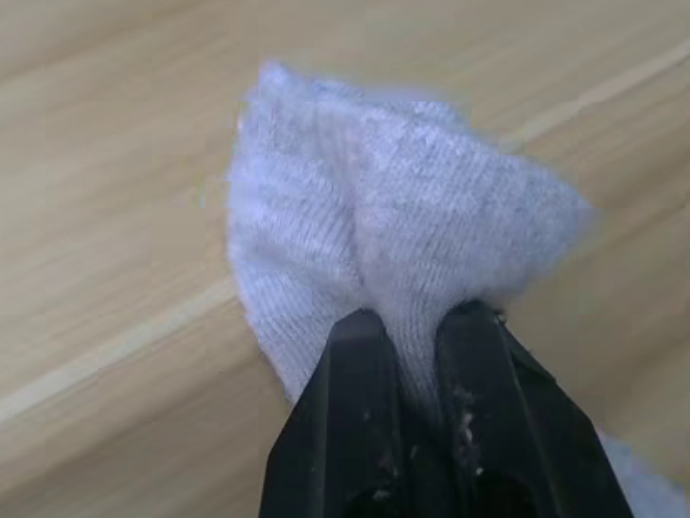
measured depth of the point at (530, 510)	60 millimeters.
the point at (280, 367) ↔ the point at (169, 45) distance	94 millimeters.
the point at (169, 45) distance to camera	158 millimeters.
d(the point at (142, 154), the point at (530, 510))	109 millimeters.
